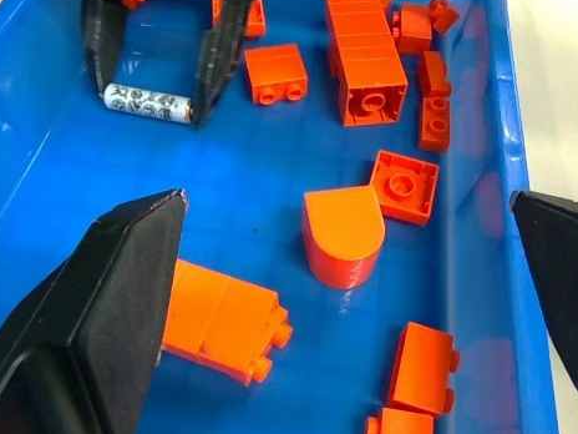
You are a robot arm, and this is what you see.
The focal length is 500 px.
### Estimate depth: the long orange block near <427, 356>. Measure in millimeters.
181 mm.

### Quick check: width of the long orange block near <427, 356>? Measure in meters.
0.02 m.

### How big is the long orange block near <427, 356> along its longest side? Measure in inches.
1 in.

